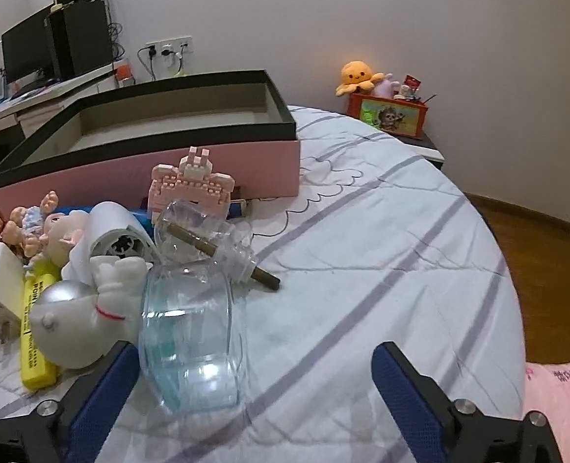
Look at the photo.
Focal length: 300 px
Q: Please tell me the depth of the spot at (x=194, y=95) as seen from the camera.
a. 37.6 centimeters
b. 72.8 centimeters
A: a
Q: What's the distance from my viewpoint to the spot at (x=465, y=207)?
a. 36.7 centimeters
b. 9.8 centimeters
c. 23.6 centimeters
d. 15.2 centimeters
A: c
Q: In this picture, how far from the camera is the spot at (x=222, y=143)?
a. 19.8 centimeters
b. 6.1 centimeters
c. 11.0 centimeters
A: a
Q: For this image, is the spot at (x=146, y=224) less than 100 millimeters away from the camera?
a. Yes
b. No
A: b
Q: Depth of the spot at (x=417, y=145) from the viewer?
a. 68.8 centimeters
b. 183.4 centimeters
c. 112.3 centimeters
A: c
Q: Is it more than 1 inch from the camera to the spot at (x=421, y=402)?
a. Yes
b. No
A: a
